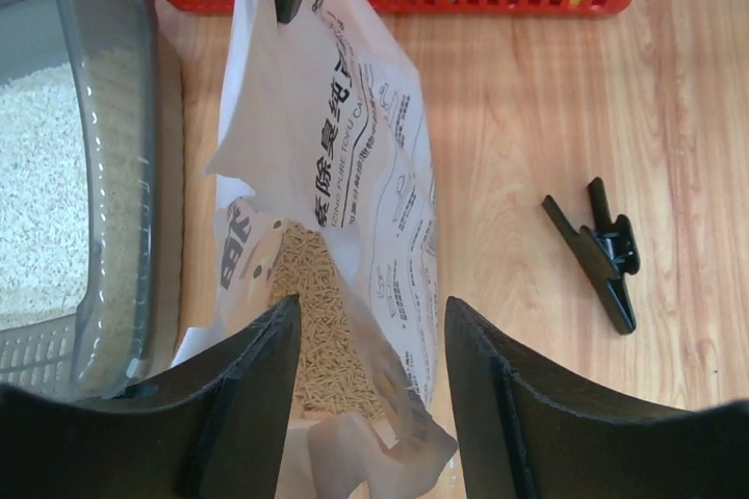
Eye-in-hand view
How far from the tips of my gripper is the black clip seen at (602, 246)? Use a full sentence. The Euclidean distance from the gripper fingertips to the black clip seen at (602, 246) is 17.5 cm.
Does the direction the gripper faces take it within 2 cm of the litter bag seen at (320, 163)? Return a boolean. False
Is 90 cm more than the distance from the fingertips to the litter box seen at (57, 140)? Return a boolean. True
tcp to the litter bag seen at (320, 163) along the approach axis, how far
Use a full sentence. The approach depth from the fingertips to the litter bag seen at (320, 163) is about 3.3 cm.
